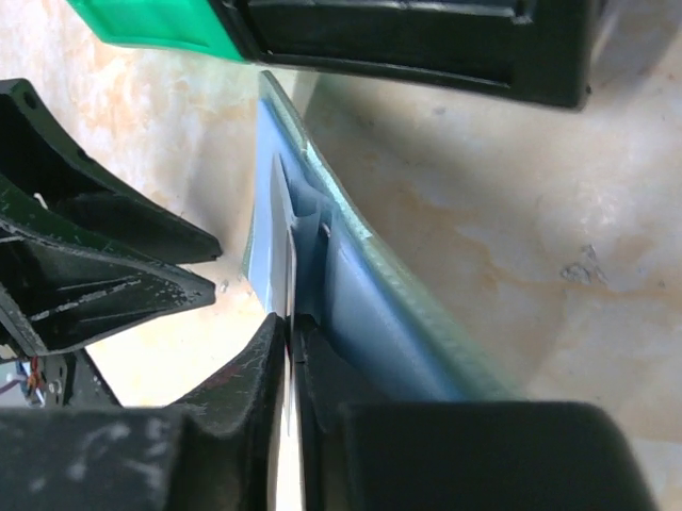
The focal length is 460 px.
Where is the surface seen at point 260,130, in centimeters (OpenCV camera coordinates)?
(-3.2, -5.0, 18.1)

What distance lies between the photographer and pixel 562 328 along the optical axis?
14.6 centimetres

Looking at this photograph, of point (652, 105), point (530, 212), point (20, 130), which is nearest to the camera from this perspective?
point (652, 105)

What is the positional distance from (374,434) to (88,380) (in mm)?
420

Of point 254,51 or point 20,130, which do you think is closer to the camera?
point 254,51

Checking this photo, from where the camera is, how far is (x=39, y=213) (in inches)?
6.75

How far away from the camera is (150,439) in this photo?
3.4cm

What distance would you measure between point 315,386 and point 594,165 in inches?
4.07

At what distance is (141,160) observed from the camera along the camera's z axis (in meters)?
0.290

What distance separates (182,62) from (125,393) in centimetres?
24.7

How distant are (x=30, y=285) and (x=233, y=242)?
0.096 meters

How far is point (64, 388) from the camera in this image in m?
0.395

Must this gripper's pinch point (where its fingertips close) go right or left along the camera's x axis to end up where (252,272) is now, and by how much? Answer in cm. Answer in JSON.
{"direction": "left", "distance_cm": 2.7}

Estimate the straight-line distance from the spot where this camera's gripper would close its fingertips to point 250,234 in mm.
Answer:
83

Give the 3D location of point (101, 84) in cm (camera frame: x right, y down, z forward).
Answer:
(-17.0, -12.2, 31.3)

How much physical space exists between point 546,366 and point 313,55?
0.125m

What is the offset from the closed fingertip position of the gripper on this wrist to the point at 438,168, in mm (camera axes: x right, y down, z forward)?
(50, -52, 17)

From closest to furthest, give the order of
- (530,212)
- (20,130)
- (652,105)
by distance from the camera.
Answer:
(652,105) < (530,212) < (20,130)

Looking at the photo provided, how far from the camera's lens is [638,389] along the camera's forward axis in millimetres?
135

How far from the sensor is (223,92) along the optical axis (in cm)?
23.1

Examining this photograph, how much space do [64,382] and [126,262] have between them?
280mm

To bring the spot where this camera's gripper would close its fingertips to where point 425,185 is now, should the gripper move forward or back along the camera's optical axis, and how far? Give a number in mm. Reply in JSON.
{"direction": "forward", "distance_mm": 20}

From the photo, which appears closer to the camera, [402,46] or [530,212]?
[402,46]

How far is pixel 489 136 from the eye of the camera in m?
0.153

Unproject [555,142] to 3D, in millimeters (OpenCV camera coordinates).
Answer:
(63, -33, 141)

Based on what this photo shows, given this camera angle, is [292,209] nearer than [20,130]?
Yes

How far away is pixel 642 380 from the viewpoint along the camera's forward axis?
13.4cm
